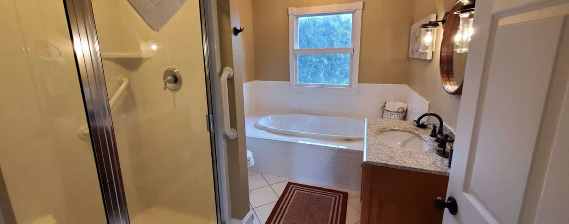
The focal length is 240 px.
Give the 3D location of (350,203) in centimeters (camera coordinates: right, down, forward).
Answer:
(60, 82, 222)

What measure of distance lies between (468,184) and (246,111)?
9.65ft

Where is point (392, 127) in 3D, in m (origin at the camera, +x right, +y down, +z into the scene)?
(0.82, 0.12, 1.85)

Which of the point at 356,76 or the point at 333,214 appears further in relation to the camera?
the point at 356,76

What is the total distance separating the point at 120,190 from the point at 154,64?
84 centimetres

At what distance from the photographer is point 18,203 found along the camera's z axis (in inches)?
47.5

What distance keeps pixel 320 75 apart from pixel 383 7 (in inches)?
44.1

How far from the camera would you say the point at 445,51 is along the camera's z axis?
1.75 metres

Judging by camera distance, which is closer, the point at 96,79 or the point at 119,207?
the point at 96,79

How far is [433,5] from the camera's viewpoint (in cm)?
214

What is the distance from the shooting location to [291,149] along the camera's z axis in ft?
8.29

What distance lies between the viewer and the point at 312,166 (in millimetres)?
2512

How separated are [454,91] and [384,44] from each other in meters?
1.68

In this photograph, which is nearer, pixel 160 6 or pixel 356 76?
pixel 160 6

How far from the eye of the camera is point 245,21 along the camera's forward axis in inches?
128

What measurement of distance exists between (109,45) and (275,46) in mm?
2175

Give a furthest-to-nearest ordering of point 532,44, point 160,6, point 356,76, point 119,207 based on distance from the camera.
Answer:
point 356,76 → point 119,207 → point 160,6 → point 532,44

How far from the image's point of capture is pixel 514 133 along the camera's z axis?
0.60 metres

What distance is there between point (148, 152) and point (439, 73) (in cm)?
233

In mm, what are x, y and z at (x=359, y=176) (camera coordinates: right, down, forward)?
(720, 622, 2350)

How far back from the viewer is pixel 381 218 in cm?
135

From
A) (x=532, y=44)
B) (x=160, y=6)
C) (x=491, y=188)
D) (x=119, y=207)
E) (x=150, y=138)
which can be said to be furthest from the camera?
(x=150, y=138)

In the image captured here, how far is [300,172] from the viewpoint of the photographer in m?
2.57
